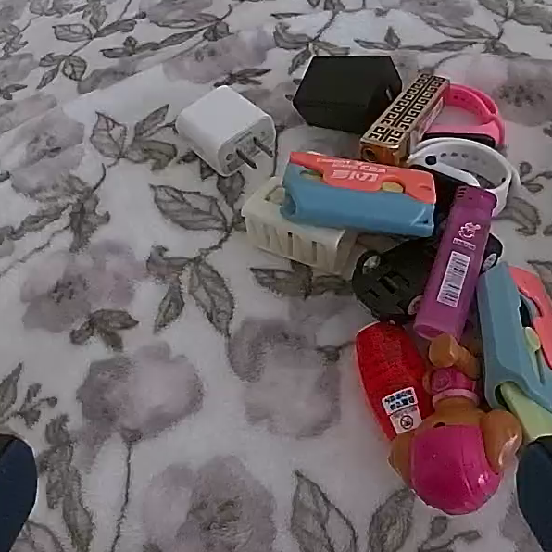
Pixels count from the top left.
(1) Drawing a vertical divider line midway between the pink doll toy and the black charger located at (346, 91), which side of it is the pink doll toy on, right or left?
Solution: Right
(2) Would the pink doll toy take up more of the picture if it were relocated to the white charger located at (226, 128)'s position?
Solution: No
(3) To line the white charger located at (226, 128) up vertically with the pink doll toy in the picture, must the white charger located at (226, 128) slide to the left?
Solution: No
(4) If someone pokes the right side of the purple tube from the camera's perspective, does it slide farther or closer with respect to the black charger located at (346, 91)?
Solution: Closer
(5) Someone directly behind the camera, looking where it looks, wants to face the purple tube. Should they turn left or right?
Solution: Right
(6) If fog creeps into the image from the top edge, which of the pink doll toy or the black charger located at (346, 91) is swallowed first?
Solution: The black charger
